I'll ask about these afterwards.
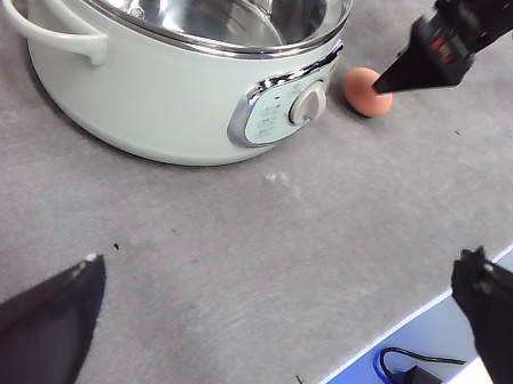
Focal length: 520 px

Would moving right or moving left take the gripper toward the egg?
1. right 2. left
1
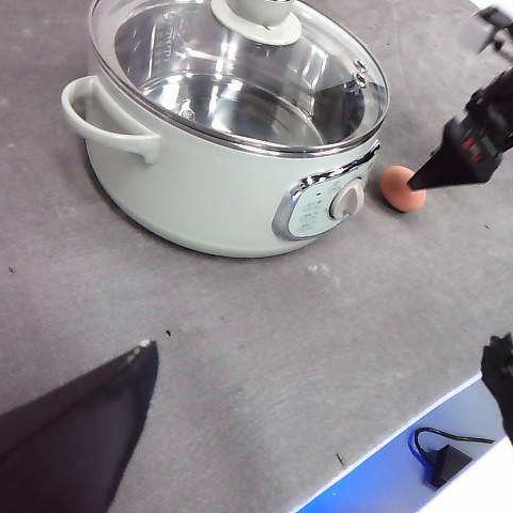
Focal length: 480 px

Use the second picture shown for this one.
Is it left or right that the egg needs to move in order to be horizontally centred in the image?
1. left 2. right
1
